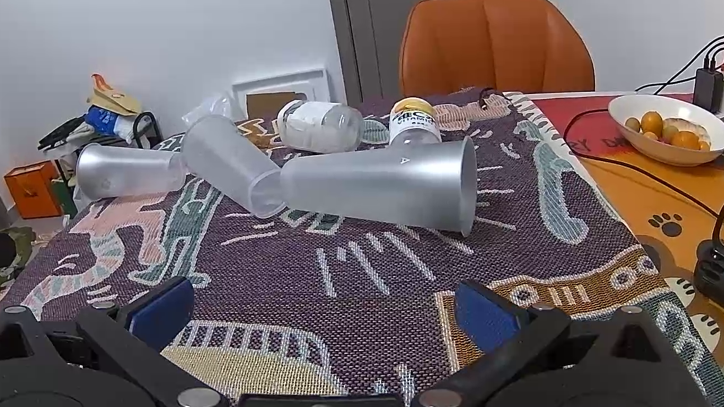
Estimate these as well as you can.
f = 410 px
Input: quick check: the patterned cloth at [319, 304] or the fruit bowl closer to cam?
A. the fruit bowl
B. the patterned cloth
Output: B
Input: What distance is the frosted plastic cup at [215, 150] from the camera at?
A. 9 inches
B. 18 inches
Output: B
